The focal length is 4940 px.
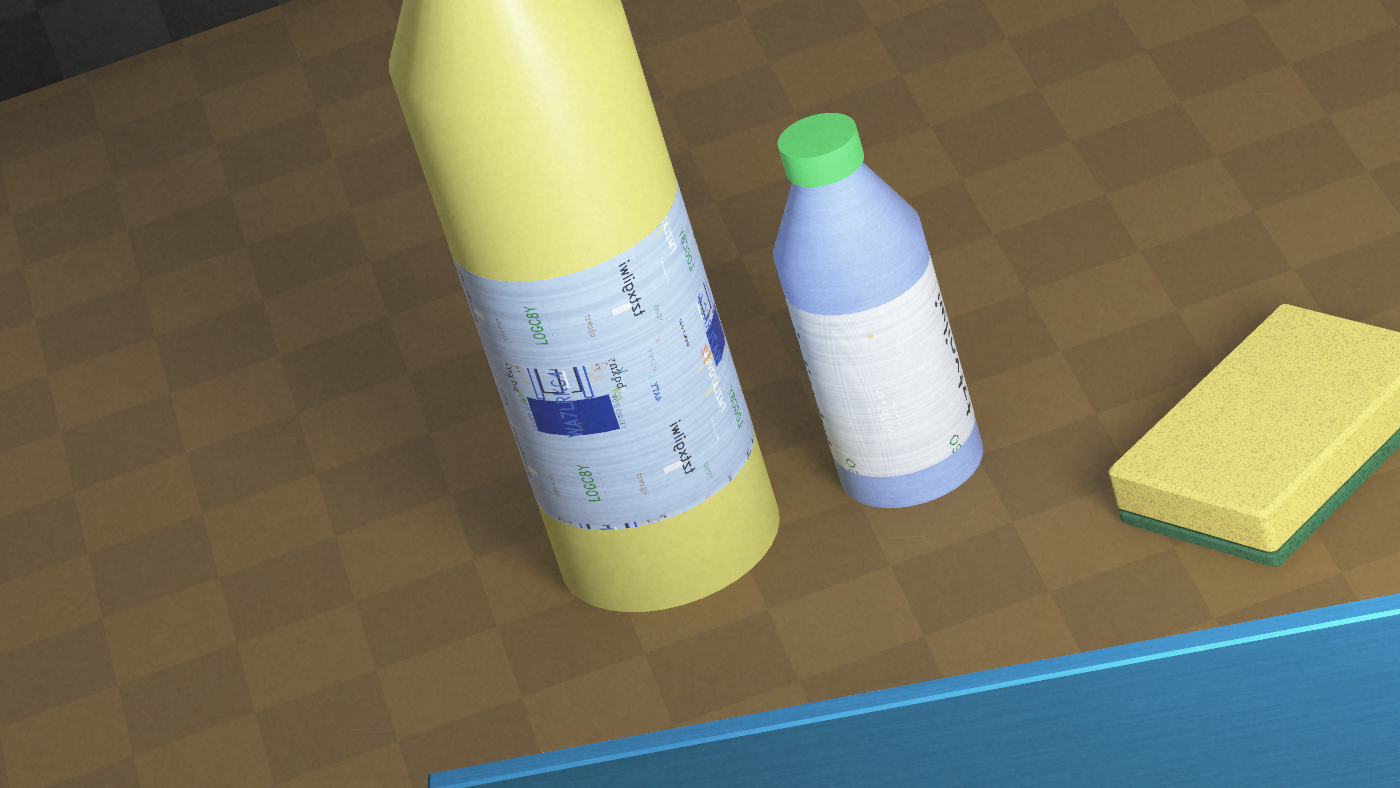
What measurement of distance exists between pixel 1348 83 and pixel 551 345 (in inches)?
16.62

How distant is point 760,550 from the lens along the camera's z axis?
6.192 ft

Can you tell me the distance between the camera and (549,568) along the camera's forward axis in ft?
6.30

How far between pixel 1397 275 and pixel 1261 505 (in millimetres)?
181

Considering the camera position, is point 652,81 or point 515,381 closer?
point 515,381

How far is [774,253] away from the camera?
185.8 centimetres

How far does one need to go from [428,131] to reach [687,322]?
12.7cm

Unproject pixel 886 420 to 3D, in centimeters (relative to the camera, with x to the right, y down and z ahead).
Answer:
(7.1, 1.0, 186.9)

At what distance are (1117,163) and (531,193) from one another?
1.199 feet

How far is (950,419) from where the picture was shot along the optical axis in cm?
188.1

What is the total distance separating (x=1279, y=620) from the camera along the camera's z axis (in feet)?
4.62

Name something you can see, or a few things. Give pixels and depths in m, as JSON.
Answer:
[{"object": "bottle", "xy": [871, 323], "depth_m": 1.845}]

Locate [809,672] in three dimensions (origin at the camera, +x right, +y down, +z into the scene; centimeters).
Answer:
(4.0, 10.3, 182.2)

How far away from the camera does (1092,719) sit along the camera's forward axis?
1427mm

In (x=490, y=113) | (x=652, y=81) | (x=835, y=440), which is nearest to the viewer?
(x=490, y=113)

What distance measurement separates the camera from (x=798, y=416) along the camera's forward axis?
196.1cm

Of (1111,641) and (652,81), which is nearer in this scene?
(1111,641)

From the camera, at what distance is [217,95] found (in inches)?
90.67
